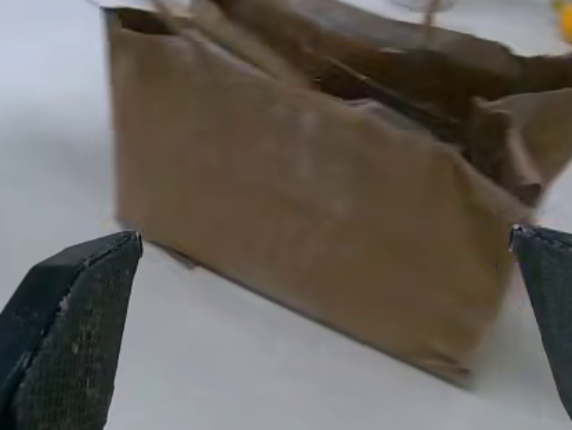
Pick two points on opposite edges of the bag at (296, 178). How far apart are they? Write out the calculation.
True size: about 14.8 cm
Opposite edges: (249, 285), (370, 13)
Size in the image = sqrt((370 - 249)^2 + (285 - 13)^2) = 298 px
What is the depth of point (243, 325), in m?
0.279
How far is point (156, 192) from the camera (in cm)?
28.9
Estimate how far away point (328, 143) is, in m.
0.224
